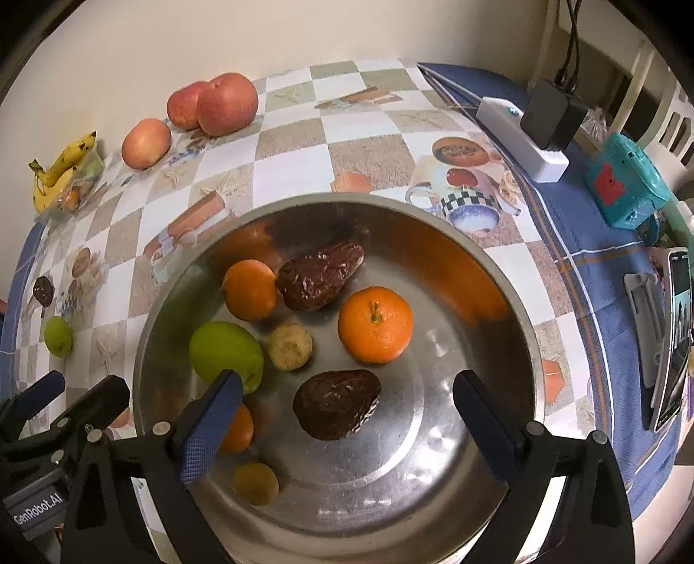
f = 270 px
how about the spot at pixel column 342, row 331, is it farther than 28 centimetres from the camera no
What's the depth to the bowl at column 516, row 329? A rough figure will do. 12 centimetres
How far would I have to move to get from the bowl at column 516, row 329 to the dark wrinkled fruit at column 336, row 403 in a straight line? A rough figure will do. 10 centimetres
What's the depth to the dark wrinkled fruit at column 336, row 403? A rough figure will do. 12 centimetres
